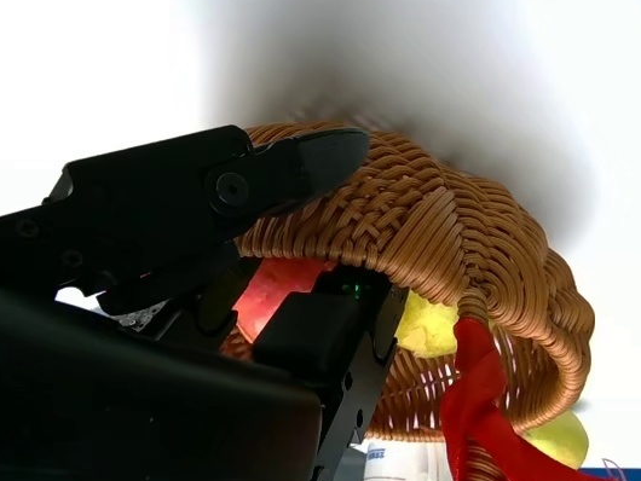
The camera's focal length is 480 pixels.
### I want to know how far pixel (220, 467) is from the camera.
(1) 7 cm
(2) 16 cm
1

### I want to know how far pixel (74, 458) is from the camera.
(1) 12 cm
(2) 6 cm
2

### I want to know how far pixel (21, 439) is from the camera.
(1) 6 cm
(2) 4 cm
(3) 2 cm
1

